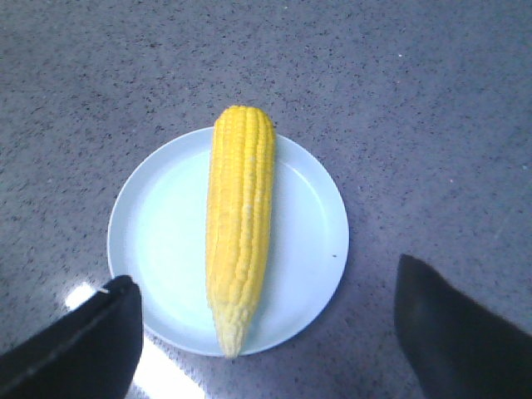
end effector approach offset of the corn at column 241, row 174 = 7 in
the plate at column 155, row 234 L/R of the fingertips = left
the corn left-right relation to gripper = left
fingertip plane to the plate = 8 in
